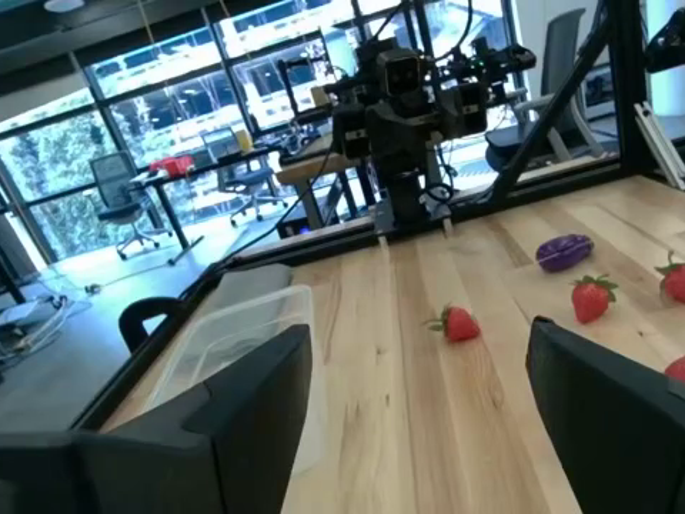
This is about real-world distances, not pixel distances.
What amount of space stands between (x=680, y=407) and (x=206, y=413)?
66 mm

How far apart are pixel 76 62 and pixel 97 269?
1.903 m

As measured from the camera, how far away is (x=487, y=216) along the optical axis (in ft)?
2.387

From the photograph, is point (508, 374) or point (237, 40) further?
point (237, 40)

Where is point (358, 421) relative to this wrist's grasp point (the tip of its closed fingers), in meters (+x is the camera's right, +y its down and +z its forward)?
(-0.003, 0.114, 0.266)

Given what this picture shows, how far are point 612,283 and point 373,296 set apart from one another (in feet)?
0.894

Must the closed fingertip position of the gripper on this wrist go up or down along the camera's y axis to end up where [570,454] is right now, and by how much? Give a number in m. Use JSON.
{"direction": "down", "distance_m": 0.017}

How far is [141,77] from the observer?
4.253 m

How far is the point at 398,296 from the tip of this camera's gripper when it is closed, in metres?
0.459

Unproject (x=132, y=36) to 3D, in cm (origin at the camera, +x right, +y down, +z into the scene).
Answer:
(-182.8, -192.4, 415.1)

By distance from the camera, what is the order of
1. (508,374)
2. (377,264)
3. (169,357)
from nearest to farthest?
(508,374) → (169,357) → (377,264)

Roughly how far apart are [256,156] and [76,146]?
1813 millimetres

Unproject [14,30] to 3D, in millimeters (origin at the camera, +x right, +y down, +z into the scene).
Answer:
(-2845, -1971, 4211)

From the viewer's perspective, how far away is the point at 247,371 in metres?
0.080

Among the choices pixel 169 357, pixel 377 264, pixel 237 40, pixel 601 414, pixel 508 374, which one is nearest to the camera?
pixel 601 414

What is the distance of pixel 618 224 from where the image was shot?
553 millimetres

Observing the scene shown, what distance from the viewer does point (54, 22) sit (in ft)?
13.659

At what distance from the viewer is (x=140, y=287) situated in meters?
3.954

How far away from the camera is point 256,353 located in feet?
0.292

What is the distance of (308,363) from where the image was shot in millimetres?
101

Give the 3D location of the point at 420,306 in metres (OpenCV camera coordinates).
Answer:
(0.090, 0.056, 0.523)

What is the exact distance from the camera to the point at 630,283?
43.1 cm

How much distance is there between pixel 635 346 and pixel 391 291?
0.287 metres

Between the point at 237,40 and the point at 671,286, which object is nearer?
the point at 671,286

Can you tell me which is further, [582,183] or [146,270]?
[146,270]

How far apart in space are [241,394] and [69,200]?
17.336 ft

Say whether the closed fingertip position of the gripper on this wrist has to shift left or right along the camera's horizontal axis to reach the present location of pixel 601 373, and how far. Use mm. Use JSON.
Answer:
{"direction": "right", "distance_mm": 25}
